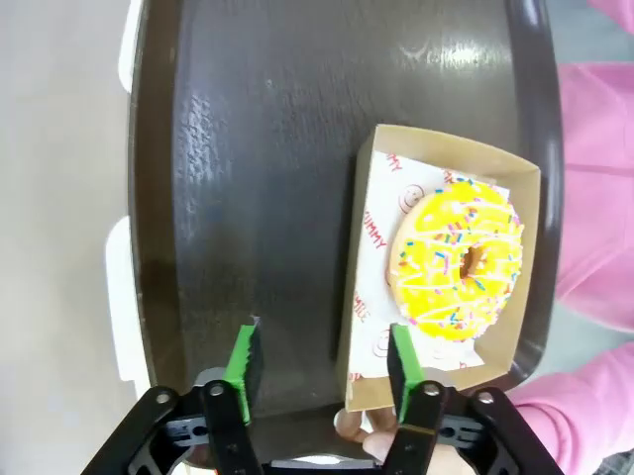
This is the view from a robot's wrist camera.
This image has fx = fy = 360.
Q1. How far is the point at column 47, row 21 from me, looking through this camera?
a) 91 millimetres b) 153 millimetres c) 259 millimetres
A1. c

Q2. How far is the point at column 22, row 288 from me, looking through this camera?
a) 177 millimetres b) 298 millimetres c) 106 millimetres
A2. b

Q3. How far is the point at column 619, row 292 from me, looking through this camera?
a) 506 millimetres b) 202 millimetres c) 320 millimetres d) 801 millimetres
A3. c

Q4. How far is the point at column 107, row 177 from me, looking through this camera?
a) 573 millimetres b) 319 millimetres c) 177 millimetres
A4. b

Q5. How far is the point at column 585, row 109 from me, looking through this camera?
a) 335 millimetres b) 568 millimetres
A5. a

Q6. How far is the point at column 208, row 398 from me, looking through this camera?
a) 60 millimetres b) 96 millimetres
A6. b

